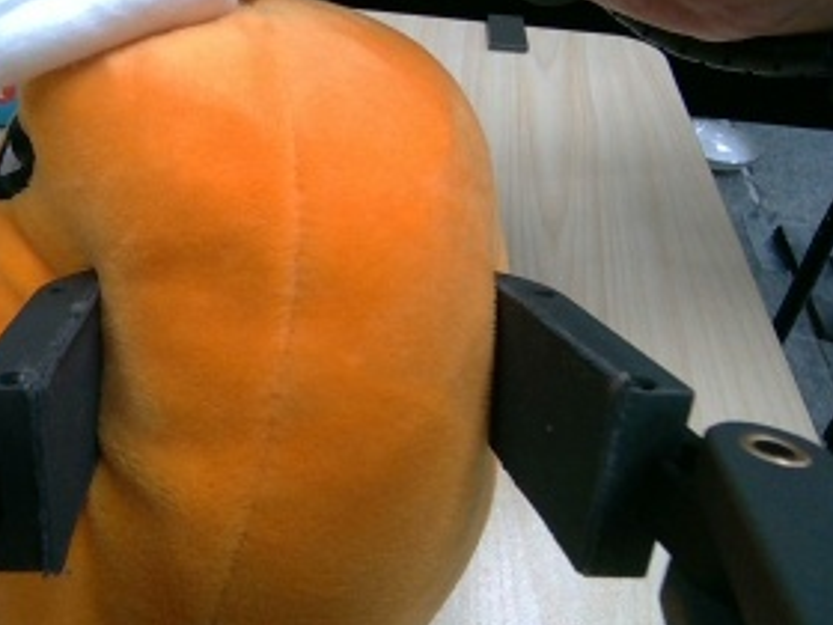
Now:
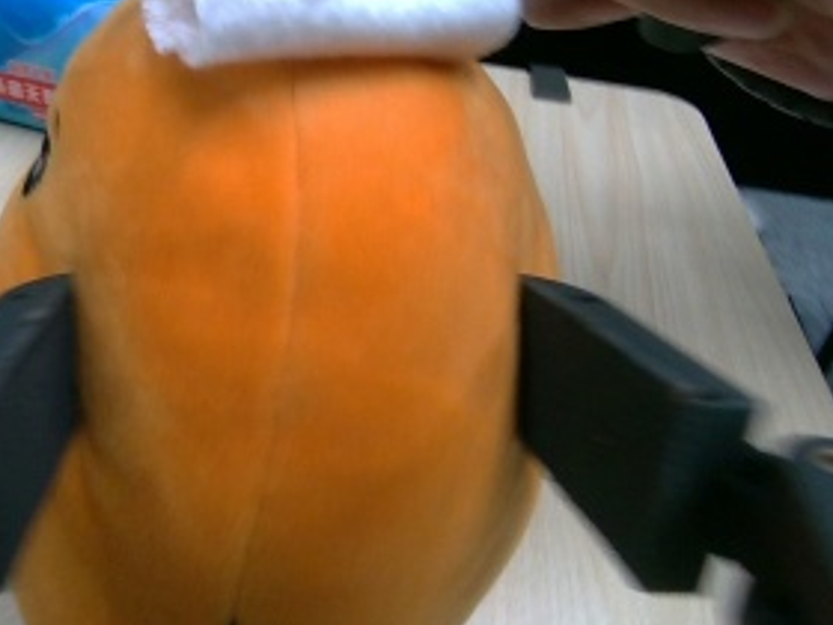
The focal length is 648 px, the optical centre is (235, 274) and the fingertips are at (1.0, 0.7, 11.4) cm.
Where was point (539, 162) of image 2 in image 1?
[492, 117]
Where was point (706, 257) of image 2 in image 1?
[661, 211]
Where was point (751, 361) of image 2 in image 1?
[701, 320]
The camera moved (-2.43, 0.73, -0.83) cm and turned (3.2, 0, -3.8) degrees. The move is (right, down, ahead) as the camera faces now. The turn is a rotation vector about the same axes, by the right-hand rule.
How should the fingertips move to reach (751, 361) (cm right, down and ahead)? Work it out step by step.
Match in image 1: (701, 320)
Lens distortion: small
Corrected for the turn = (701, 320) rotated by (-3.2, 0, 3.8) degrees = (699, 388)
Parallax in x = 699 - 751 = -52 px
Pixels from centre = 699 - 235 = 464 px
Depth = (focal length · move right - pixels from centre · move ahead) / parallax = (648 · (-2.43) - 464 · (-0.83)) / (-52) = (-1574.64 - (-385.12)) / (-52) = -1189.52 / (-52) = 22.9 cm
Right of the camera ≈ 18.5 cm
Down from the camera ≈ 3.1 cm
From the fingertips = (right, down, depth) - fingertips = (18.5, 3.1, 22.9) - (1.0, 0.7, 11.4) = (17.5, 2.4, 11.5) cm
Between the fingers? no
